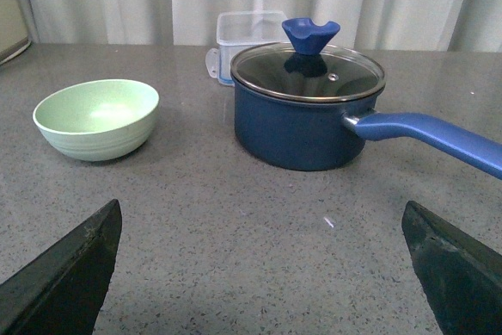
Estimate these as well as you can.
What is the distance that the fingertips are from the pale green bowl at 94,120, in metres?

Estimated at 0.374m.

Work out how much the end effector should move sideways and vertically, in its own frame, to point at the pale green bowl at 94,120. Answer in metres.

Move the gripper 0.176m to the left and 0.132m down.

